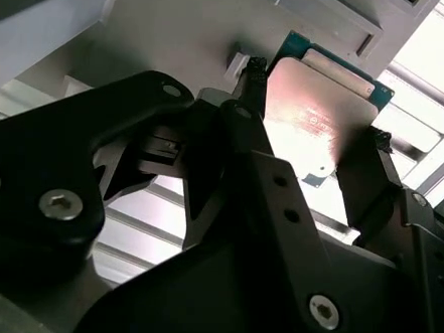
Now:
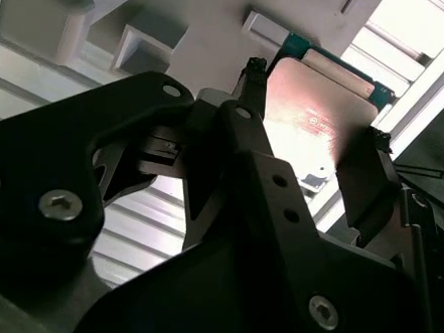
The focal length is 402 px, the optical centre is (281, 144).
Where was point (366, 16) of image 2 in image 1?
[390, 56]
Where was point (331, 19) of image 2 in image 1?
hidden
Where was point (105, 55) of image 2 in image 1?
hidden
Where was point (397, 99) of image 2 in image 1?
[423, 154]
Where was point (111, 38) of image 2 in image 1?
[58, 82]
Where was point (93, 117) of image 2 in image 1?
on the gripper
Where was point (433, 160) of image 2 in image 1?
hidden
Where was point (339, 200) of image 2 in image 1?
hidden
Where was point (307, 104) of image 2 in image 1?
moved
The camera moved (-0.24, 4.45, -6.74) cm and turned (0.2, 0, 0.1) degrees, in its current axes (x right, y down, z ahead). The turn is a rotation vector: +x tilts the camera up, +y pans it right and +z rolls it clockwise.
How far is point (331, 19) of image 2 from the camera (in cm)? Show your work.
Same point in image 1: hidden, so can't triangulate
Depth by eye ~ 28.4 cm
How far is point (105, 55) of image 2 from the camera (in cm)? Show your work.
Same point in image 1: hidden, so can't triangulate
Depth by eye ~ 31.3 cm
